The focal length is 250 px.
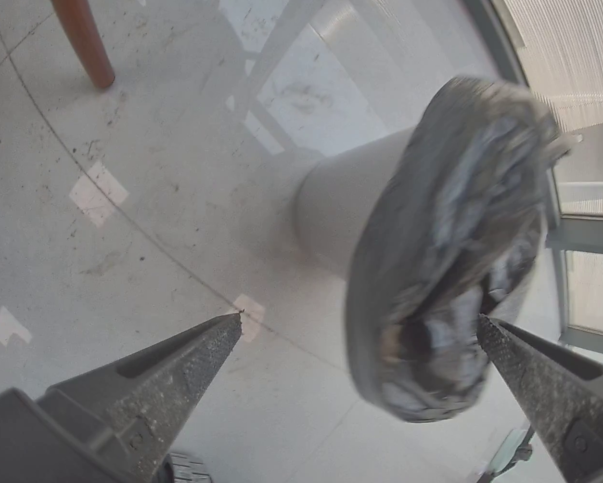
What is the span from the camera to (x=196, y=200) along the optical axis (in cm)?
30.5

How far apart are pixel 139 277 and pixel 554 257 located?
1.551m

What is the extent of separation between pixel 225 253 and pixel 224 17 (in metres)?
0.326

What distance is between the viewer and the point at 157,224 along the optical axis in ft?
0.954

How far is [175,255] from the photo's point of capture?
1.005 ft

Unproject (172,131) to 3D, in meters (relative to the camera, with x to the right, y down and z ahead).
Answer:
(-0.163, -0.127, 0.277)

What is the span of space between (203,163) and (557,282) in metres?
1.708

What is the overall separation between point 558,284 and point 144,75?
1845mm

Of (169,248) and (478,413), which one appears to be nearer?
(169,248)

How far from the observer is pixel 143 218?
0.282 m

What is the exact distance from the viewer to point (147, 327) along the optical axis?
0.302m

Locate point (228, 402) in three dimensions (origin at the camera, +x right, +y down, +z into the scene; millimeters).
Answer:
(-119, 249, 363)

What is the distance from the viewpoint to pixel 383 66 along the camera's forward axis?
0.383 m

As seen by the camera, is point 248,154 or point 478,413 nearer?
point 248,154

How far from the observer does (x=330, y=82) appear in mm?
345

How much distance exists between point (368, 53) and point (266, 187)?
1.028 ft

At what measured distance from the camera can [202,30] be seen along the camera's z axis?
257 millimetres

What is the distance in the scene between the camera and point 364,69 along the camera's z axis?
36.6cm

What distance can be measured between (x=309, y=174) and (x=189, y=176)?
0.163 m

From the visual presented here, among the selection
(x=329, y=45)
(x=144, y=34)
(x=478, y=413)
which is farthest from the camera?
(x=478, y=413)

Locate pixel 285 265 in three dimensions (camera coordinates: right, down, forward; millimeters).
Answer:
(-23, 34, 371)

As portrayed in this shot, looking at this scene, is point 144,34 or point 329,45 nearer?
point 144,34

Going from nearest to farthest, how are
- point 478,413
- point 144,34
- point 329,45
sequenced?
1. point 144,34
2. point 329,45
3. point 478,413
